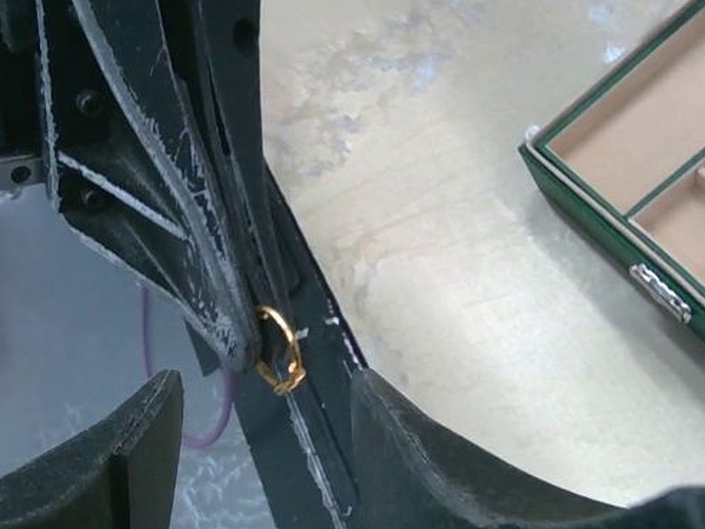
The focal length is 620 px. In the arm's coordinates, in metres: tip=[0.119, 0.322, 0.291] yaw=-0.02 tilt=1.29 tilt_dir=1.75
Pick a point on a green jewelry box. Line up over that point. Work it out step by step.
Green jewelry box: pixel (699, 160)
Spot straight below the gripper: (287, 385)
Error right in the image ≈ 0.111 m
Error up in the image ≈ 0.136 m
Image right, in the arm's axes = (cos(yaw), sin(yaw)) = (cos(-0.02), sin(-0.02)) = (1.000, -0.020)
Image up, in the arm's axes = (-sin(yaw), cos(yaw)) = (0.020, 1.000)
Move = error right · image right + error up · image up = 0.111 · (1.000, -0.020) + 0.136 · (0.020, 1.000) = (0.114, 0.134) m
Target = tip + move = (0.119, 0.322) + (0.114, 0.134) = (0.233, 0.456) m
Length of the move = √(0.114² + 0.134²) = 0.176 m
Lined up before moving (within 0.02 m)? 0.176 ≥ 0.02, so no
